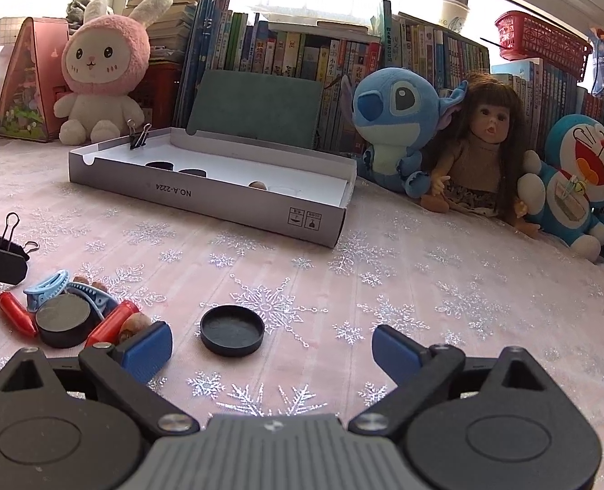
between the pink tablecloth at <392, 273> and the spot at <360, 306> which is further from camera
It's the pink tablecloth at <392, 273>.
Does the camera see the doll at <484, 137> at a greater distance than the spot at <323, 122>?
Nope
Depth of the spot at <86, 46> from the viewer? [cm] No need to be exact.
Looks like 39 centimetres.
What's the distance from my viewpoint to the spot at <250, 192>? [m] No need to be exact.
The depth is 0.27 metres.
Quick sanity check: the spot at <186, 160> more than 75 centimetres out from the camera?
Nope
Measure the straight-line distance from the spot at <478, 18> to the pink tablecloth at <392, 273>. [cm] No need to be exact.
roughly 70 centimetres
